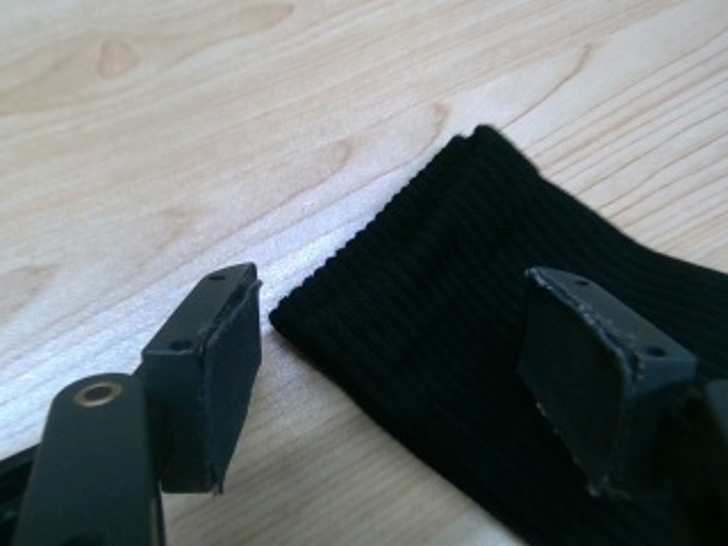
range the point at (692, 230) to the ribbed cuff at pixel (499, 260) = 7.4cm
distance from camera to the ribbed cuff at pixel (499, 260) = 11.3cm
viewer distance to the point at (19, 187) = 12.1cm
